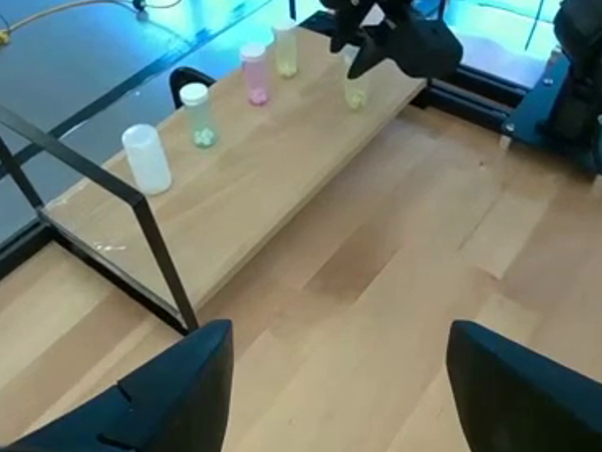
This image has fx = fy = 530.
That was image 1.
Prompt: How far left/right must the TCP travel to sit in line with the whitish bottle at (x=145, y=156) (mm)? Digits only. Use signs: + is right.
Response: -144

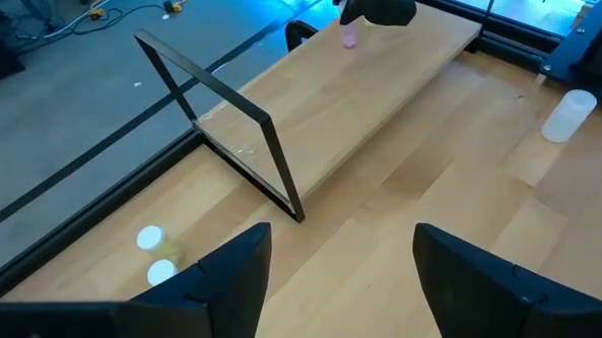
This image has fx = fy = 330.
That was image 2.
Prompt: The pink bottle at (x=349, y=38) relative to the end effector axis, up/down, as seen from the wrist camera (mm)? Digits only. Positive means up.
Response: +95

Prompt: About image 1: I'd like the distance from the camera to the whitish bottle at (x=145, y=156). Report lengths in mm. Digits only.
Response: 477

